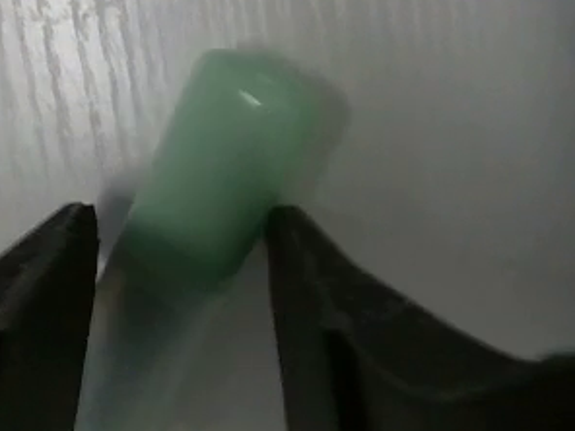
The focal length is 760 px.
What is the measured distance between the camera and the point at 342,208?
146 millimetres

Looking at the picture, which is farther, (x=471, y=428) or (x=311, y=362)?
(x=311, y=362)

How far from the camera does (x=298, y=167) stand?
0.145 metres

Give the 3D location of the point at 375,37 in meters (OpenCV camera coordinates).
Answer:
(0.016, -0.032, 0.138)

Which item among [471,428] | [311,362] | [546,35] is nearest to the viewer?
[471,428]

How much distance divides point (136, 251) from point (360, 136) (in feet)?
0.153

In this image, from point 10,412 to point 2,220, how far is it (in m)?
0.076

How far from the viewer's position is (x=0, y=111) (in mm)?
145

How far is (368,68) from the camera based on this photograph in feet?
0.458

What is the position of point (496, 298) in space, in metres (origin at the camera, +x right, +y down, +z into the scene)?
(0.039, 0.015, 0.150)

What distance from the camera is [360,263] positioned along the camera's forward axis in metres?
0.150

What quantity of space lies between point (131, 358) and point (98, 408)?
1.3 cm

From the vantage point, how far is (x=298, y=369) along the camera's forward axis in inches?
4.12

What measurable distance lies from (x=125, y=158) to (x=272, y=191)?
0.030m

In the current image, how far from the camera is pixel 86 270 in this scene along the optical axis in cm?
12.8

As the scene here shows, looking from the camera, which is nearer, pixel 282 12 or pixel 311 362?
pixel 311 362

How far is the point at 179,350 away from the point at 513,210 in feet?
0.223

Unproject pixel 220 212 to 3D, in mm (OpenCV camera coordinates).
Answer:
(-12, -1, 137)

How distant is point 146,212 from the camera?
139mm

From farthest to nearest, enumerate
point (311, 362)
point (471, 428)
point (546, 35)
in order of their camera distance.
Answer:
point (546, 35) > point (311, 362) > point (471, 428)

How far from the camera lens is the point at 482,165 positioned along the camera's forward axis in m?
0.144

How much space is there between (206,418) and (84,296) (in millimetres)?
47

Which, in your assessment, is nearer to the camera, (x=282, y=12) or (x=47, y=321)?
(x=47, y=321)
